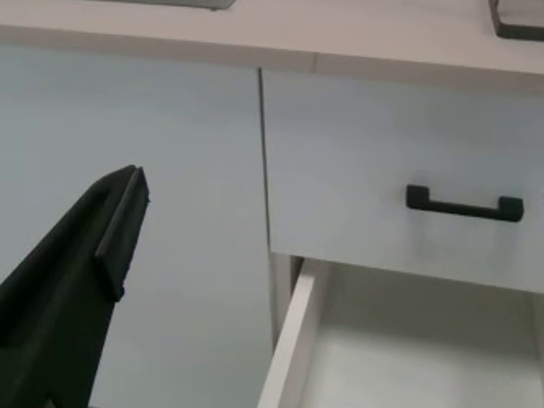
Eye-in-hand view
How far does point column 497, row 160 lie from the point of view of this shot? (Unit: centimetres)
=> Point column 497, row 160 sits about 45.0 cm away.
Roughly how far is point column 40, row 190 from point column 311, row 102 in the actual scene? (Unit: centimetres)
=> 33.0 cm or so.
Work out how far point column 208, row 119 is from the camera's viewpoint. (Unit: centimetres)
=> I'd say 49.7 cm.
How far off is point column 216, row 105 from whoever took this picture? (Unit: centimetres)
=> It's 48.5 cm away.
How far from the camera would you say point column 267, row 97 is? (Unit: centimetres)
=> 46.6 cm.
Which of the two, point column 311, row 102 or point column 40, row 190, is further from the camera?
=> Point column 40, row 190 is further.
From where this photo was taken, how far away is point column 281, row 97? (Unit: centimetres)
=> Around 46.2 cm.
